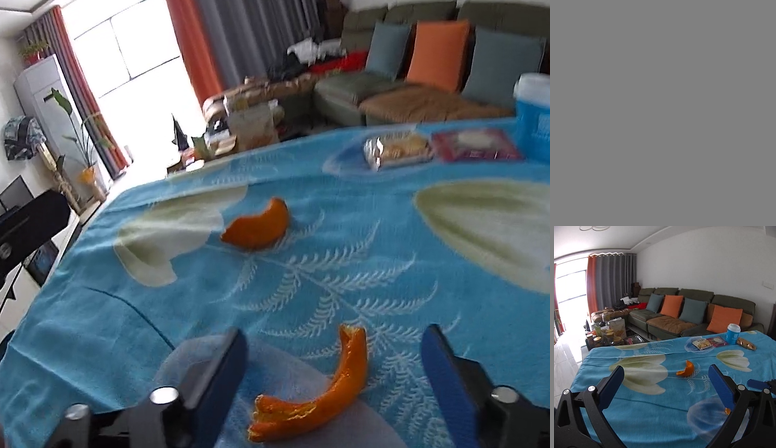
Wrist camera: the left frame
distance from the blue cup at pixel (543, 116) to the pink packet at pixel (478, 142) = 7.6 centimeters
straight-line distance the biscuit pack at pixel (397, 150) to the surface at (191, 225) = 20.6 centimeters
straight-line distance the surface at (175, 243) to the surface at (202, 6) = 384.8 centimeters
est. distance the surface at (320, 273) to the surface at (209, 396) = 13.4 centimeters
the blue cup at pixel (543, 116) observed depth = 19.4 centimeters
